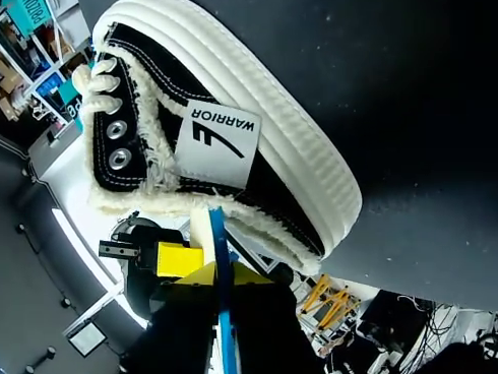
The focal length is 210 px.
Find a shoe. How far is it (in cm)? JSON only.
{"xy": [167, 57], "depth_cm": 9.8}
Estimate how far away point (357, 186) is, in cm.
10.2
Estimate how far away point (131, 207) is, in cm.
9.2
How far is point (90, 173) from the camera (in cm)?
9.2
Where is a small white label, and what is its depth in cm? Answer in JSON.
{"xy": [219, 134], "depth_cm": 9.5}
